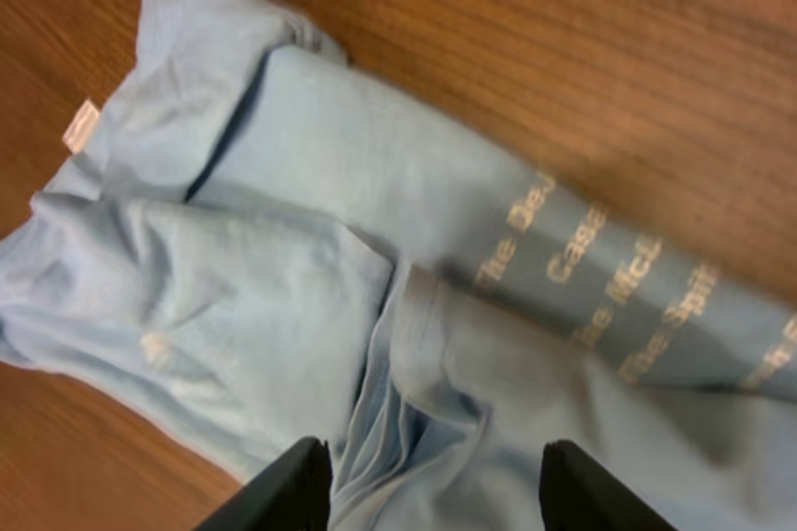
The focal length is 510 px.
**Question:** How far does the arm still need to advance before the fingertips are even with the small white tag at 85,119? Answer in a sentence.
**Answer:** Measured along the approach axis, the fingertips are short of the small white tag at 85,119 by 18.6 centimetres.

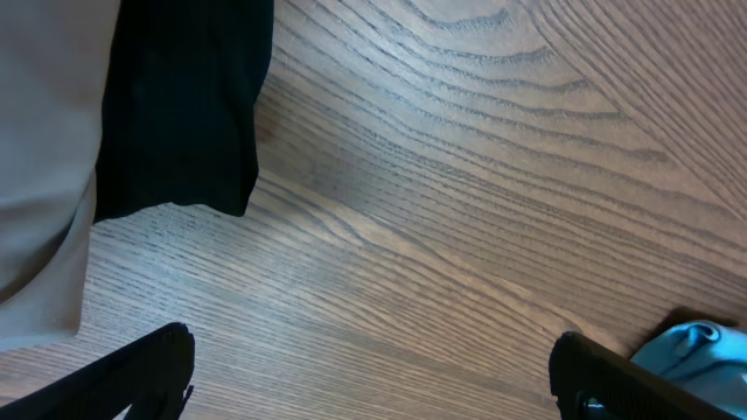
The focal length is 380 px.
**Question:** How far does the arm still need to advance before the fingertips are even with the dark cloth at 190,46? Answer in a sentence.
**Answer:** Measured along the approach axis, the fingertips are short of the dark cloth at 190,46 by 4.1 centimetres.

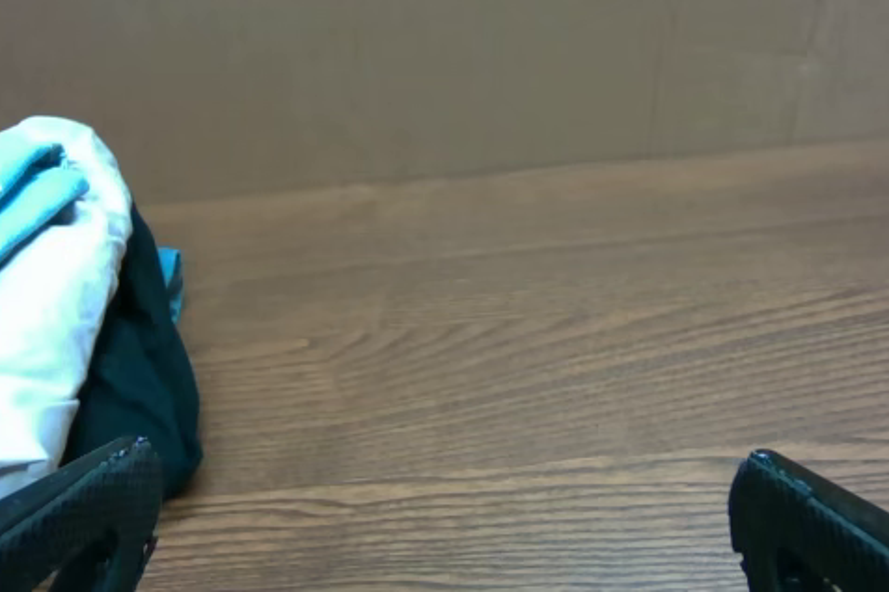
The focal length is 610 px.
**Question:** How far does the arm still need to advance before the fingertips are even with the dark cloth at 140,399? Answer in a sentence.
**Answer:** Measured along the approach axis, the fingertips are short of the dark cloth at 140,399 by 14.9 centimetres.

